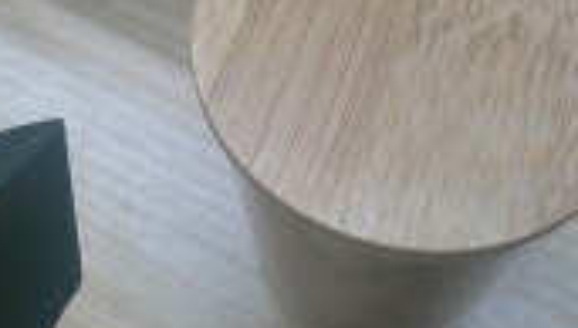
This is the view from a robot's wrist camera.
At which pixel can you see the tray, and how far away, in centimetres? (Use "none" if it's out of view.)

none

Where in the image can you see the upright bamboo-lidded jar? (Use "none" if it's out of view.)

column 420, row 55

